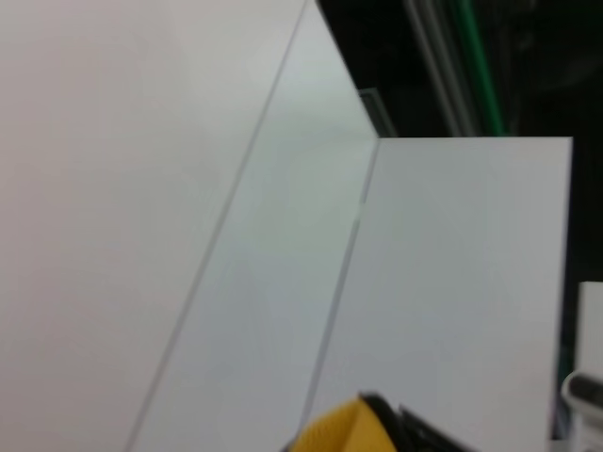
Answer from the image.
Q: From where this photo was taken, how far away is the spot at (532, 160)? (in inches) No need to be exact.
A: Estimated at 42 inches.
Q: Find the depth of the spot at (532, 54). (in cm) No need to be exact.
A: Looks like 262 centimetres.
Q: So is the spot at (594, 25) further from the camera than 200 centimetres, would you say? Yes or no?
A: Yes.
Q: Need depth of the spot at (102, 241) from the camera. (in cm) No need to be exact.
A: Looks like 60 centimetres.
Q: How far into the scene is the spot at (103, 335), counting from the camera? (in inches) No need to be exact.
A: Around 24 inches.
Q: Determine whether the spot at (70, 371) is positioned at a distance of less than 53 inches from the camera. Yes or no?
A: Yes.
